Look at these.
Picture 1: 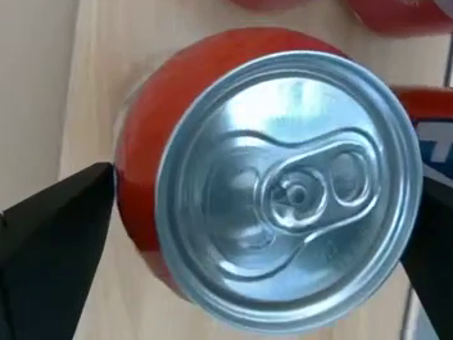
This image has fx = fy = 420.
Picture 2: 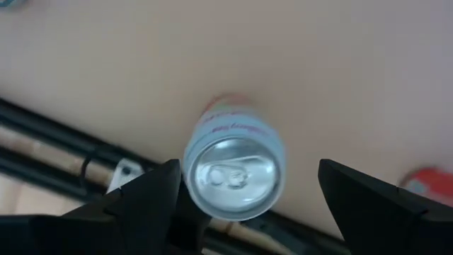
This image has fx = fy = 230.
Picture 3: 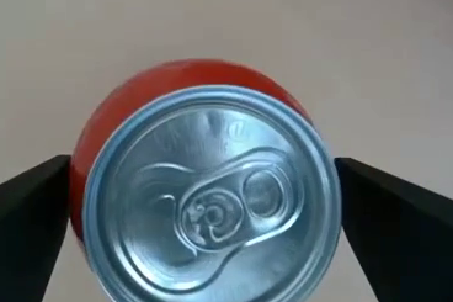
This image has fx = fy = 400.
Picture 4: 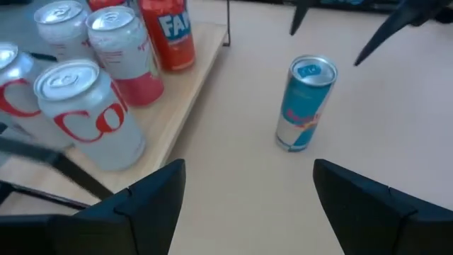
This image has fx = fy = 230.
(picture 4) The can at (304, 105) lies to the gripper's right.
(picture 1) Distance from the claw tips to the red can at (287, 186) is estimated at 31 mm.
